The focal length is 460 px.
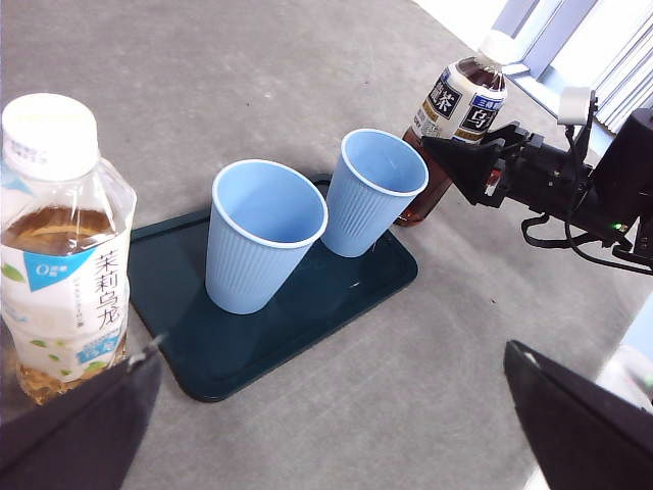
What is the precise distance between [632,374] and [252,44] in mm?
621

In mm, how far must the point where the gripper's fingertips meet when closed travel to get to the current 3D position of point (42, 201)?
131

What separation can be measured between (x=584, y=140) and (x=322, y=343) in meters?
0.271

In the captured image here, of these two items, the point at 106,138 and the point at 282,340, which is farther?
the point at 106,138

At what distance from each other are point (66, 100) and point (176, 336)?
21.5 cm

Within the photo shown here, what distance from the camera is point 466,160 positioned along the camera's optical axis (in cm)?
42.7

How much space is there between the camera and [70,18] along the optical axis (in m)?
0.532

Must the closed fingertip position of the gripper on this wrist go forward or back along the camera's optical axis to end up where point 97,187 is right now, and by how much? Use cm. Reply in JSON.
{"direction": "forward", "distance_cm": 6.4}

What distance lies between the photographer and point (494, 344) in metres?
0.463

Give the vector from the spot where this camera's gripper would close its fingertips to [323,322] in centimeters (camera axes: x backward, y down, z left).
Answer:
(-28.0, 3.7, 1.0)

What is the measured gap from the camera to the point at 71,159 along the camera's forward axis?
0.168 meters

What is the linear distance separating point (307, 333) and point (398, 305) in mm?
104

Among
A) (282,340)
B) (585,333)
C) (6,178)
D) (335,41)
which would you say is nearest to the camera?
(6,178)

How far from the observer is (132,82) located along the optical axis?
506 mm

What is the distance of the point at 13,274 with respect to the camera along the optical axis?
188mm

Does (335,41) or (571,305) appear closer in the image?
(571,305)

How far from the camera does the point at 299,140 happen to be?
55.0cm

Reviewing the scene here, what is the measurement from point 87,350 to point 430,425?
0.266 meters

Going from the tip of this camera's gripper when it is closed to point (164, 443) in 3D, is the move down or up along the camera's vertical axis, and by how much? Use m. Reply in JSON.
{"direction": "down", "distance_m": 0.101}

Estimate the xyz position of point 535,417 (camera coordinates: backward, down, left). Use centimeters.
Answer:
(-10.6, 3.9, -4.5)

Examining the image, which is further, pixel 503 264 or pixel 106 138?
pixel 503 264

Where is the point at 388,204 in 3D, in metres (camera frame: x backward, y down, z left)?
(-0.386, -0.034, -0.045)

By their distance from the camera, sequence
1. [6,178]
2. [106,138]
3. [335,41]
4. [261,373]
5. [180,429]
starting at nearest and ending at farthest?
[6,178], [180,429], [261,373], [106,138], [335,41]

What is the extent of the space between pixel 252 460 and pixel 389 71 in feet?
2.012

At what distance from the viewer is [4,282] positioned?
193mm

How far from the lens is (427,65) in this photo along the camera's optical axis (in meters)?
0.799

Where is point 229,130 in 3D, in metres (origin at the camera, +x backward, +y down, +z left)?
(-0.516, -0.129, 0.117)
